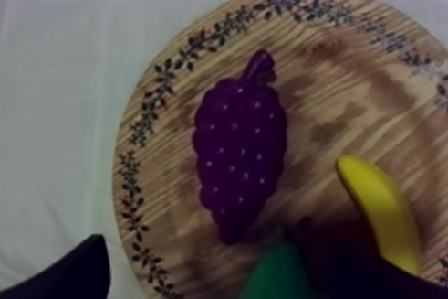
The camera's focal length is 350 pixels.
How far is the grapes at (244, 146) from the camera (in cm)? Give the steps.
Actual span ≈ 6.5 cm
Endpoints: (196, 154), (286, 141)
Span in the image = sqrt((286 - 196)^2 + (154 - 141)^2) = 91 px
Depth = focal length * actual span / span in the image = 350 * 6.5 / 91 = 25.0 cm
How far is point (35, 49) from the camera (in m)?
0.378
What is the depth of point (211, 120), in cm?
24.1
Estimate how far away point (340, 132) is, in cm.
25.6
